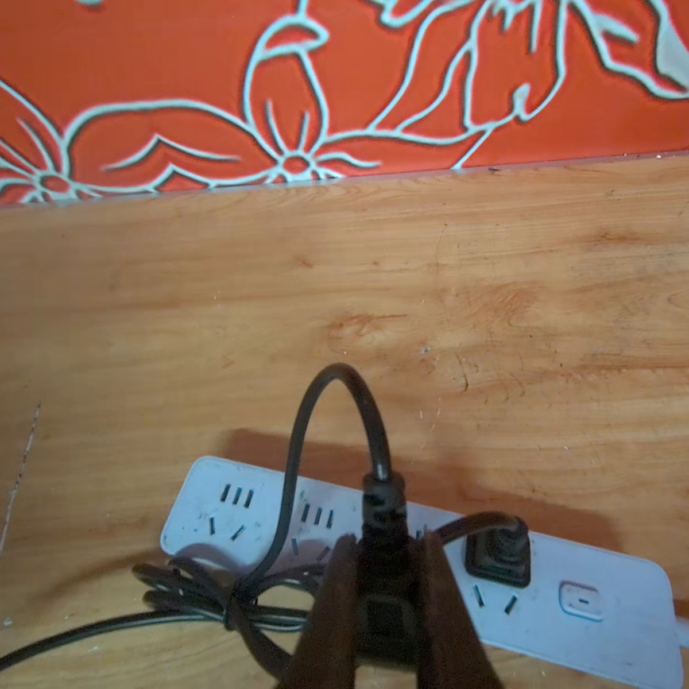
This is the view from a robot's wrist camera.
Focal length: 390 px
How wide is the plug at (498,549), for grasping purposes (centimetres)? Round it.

3 cm

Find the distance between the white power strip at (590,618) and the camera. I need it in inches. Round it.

6 in

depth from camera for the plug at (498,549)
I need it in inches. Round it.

6 in

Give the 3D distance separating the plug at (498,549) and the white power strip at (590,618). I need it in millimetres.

47 mm

